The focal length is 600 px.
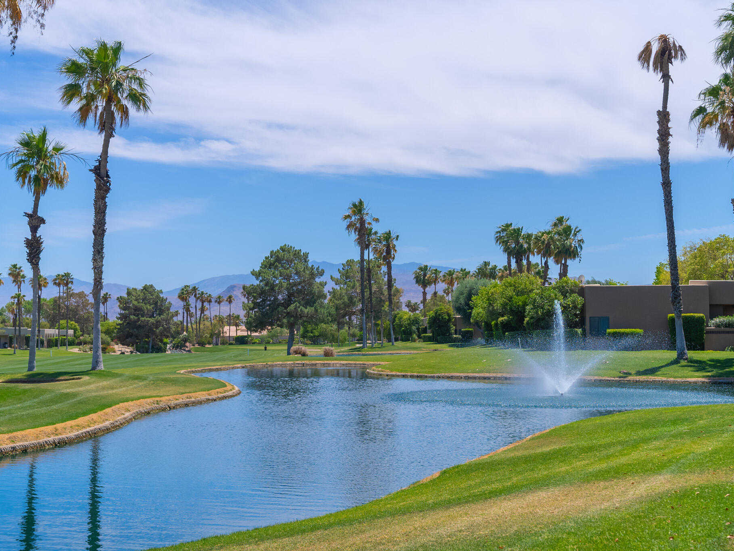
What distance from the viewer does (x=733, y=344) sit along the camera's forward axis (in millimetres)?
43025

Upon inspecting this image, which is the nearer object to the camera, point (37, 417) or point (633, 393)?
point (37, 417)

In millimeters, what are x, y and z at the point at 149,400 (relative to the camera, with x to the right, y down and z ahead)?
(-9574, 5514, 26450)

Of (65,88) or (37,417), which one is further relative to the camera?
(65,88)

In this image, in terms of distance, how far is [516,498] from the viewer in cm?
958

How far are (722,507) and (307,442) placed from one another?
44.1 ft

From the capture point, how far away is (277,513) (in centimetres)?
1193

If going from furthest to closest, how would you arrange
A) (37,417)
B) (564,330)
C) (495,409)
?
(564,330) → (495,409) → (37,417)

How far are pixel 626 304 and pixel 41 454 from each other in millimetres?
45259

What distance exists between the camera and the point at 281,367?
52.1 meters

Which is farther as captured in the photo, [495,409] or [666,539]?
[495,409]

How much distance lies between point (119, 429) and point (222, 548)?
557 inches

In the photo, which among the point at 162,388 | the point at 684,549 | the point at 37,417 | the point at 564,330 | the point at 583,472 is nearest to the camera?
the point at 684,549

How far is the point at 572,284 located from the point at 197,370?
33.0 meters

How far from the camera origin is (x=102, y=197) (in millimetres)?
31379

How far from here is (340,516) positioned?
10.8 meters

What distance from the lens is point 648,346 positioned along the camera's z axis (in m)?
47.9

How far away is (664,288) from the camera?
4968 cm

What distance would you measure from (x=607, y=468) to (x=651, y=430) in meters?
4.33

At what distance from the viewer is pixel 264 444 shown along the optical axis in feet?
61.4

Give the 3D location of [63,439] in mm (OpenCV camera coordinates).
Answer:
(-9532, 5145, 18857)

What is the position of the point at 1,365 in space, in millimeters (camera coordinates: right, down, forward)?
(-30719, 7521, 50355)

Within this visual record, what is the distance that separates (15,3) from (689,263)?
72.8 metres
